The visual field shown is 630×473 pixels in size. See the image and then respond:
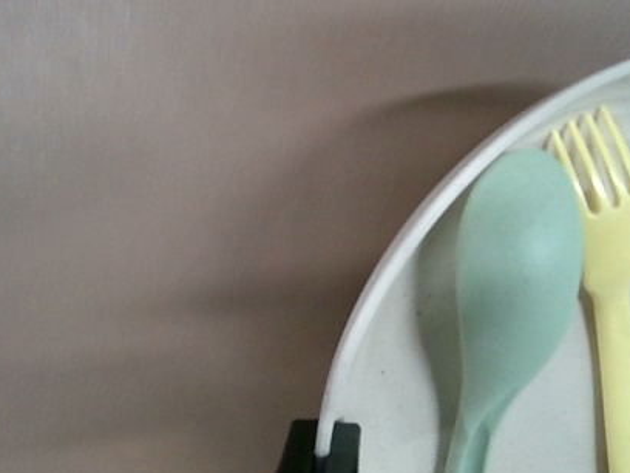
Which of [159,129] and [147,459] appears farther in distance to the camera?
[147,459]

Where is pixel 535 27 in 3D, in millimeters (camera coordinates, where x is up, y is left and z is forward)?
(69, -72, 192)

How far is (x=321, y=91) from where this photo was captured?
0.196 m

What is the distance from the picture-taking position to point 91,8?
18.7 centimetres

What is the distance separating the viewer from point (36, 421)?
228 millimetres

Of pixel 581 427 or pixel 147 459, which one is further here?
pixel 147 459

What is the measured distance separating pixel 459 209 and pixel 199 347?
116mm

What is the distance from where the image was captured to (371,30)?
191 millimetres

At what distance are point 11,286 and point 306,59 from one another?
127 mm

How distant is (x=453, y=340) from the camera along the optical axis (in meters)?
0.163

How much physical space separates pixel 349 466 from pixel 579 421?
3.92 inches

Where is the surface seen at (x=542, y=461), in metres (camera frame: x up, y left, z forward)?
(-0.075, -0.076, 0.191)

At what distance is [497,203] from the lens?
145 mm

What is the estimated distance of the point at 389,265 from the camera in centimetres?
13.2

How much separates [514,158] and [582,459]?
0.117 meters

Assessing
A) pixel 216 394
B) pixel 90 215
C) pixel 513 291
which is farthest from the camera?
pixel 216 394

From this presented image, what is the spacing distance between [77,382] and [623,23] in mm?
228

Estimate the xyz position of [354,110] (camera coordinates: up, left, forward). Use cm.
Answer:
(4.1, -1.3, 19.9)

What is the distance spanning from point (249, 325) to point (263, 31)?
101 millimetres

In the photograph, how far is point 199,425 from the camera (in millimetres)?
232

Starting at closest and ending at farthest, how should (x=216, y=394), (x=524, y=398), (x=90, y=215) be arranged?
(x=524, y=398) < (x=90, y=215) < (x=216, y=394)

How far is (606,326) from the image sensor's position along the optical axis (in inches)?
6.92
